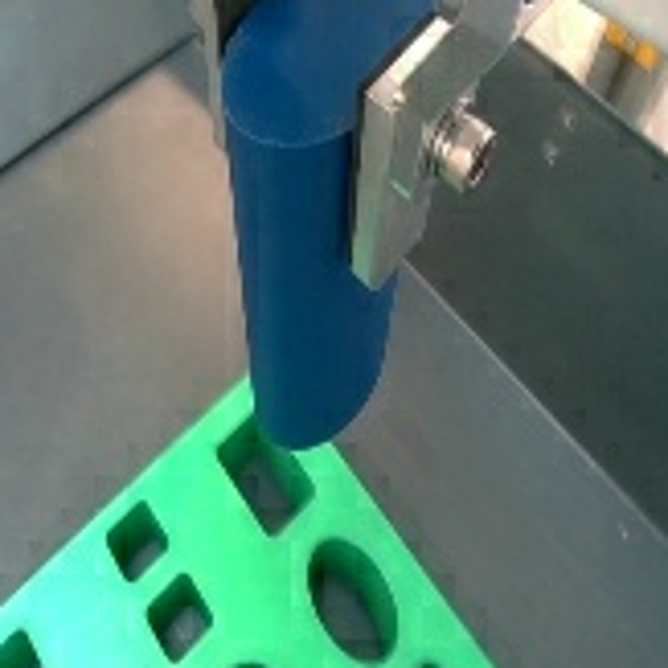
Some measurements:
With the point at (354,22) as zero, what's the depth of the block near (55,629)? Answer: roughly 7.2 in
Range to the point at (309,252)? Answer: roughly 5.3 in
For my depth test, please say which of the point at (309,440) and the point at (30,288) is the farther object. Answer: the point at (30,288)
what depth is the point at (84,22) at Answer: roughly 19.5 in
